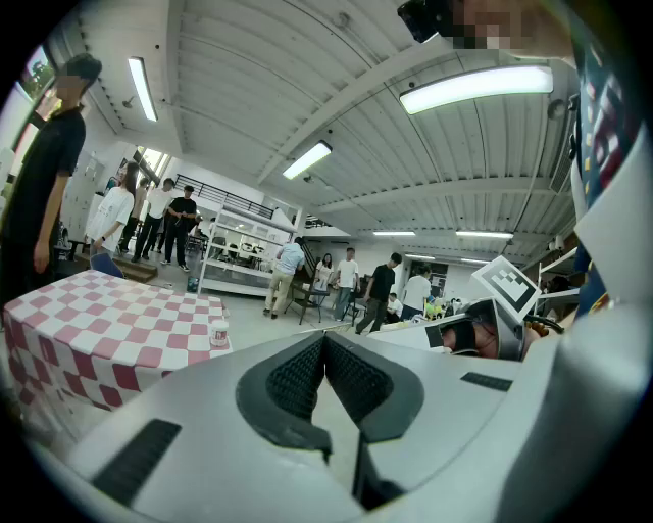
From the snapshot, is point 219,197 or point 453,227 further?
point 219,197

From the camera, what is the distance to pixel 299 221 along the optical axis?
4253mm

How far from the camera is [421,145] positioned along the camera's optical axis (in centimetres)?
154.5

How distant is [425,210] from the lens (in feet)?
10.08

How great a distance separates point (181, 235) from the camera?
2594 millimetres

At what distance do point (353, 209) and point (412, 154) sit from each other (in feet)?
8.07

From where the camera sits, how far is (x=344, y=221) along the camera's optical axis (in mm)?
5198

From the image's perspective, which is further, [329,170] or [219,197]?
[219,197]

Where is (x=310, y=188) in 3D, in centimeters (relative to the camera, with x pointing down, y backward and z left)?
(-173.6, -358.7, 33.7)

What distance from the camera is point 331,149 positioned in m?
1.69

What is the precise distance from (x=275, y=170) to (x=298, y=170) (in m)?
1.11

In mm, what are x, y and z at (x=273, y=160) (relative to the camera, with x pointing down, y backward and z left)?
(-1860, -2559, 954)

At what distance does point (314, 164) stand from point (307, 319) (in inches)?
120.42

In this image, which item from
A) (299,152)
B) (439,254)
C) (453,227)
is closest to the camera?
(299,152)

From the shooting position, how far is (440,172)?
1.86m

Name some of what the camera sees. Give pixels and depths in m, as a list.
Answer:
- container [219, 334]: 0.413 m

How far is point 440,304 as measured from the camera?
1.36m

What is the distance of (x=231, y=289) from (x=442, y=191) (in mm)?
4431
